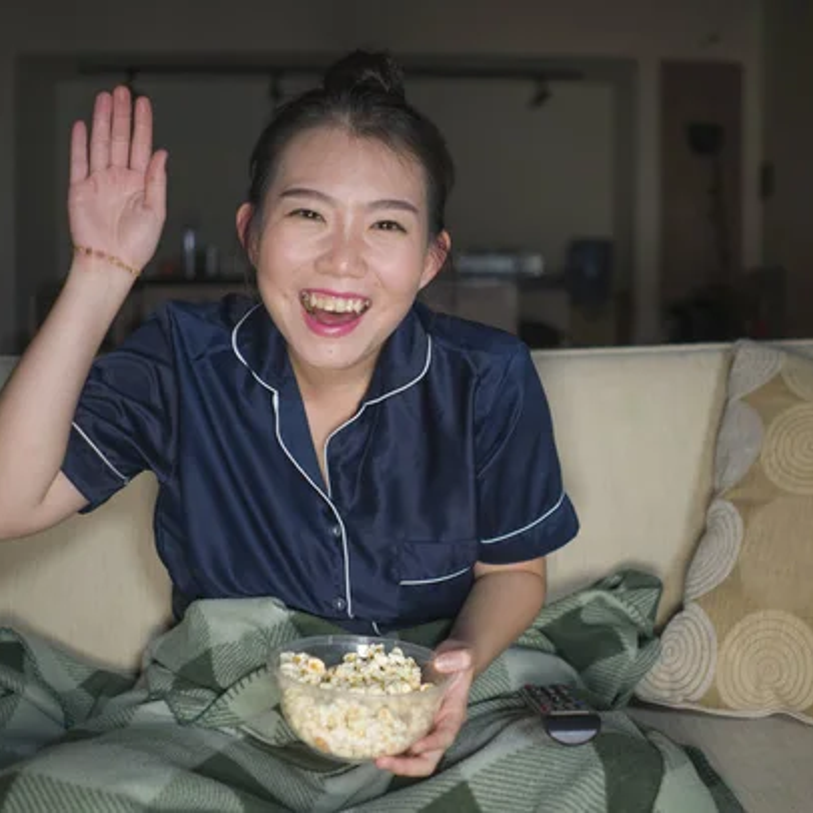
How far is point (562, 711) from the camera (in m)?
1.209
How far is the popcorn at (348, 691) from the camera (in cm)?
107.3
